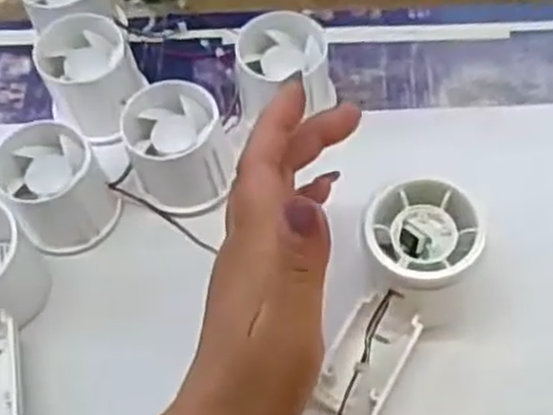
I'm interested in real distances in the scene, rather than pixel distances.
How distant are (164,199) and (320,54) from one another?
0.395ft

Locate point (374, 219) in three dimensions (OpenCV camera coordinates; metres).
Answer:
(0.046, 0.006, 0.360)

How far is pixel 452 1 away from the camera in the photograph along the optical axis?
50.9 centimetres

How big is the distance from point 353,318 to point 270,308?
0.310 feet

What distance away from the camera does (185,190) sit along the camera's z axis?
43.7 cm

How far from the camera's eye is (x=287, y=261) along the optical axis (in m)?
0.276

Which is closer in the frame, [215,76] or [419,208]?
[419,208]

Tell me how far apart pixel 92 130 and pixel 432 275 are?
215 mm

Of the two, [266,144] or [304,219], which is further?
[266,144]

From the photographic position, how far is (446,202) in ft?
1.198

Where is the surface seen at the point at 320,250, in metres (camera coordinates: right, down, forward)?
(0.016, 0.016, 0.276)

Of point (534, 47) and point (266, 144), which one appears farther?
point (534, 47)

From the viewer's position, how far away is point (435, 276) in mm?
343

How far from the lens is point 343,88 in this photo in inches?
18.48

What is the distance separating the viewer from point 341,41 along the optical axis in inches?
19.11

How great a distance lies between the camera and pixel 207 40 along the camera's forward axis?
496 millimetres

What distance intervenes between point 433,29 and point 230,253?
0.248m

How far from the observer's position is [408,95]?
0.470m

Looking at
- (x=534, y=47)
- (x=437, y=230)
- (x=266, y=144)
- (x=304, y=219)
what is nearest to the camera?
(x=304, y=219)

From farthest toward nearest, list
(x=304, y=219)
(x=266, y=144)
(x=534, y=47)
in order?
(x=534, y=47)
(x=266, y=144)
(x=304, y=219)

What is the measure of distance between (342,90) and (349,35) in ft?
0.140

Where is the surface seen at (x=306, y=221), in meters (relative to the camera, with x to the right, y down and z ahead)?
(0.011, 0.005, 0.271)

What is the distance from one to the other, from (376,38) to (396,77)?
0.099 ft
